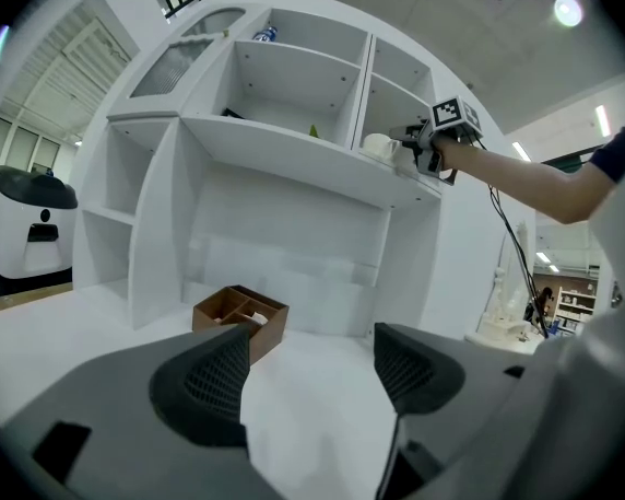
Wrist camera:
[request] Depth check: which is nearer the camera, point [428, 187] or point [211, 202]? Tell me briefly.
[reply] It's point [428, 187].
[request] Which is more close to camera, point [282, 157] or point [363, 263]? Tell me briefly.
[reply] Point [282, 157], it seems.
[request] Where along the depth axis is point [211, 190], counting from the camera? Tell me briefly.
[reply] About 51.2 cm from the camera.
[request] Roughly how far is point [211, 202] from point [282, 157] in the actual scene? Tell me briefly.
[reply] 31.1 cm or so.
[request] need distance point [211, 190] to point [238, 174]
Tell me briefly.
[reply] About 11.4 cm, straight-line.
[request] What depth does the camera see point [238, 174] at? Tell me briefly.
[reply] Somewhere near 52.2 cm.
[request] Estimate how far from the lens point [236, 187] is. Tell me briefly.
[reply] That's 52.6 cm.
